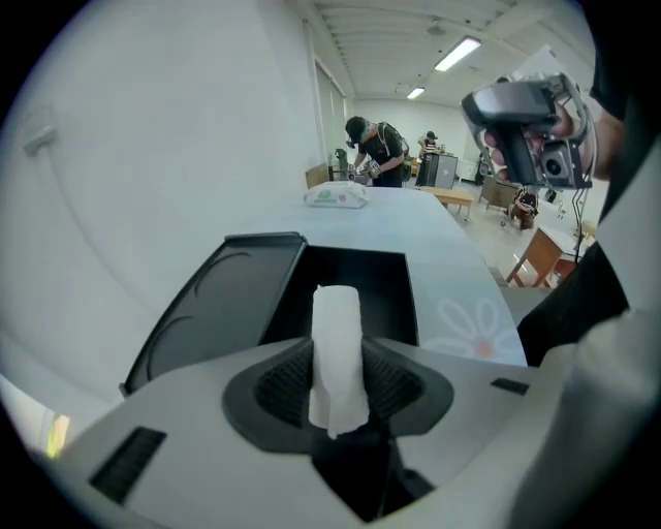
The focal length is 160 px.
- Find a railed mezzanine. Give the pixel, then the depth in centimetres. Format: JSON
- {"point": null, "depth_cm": null}
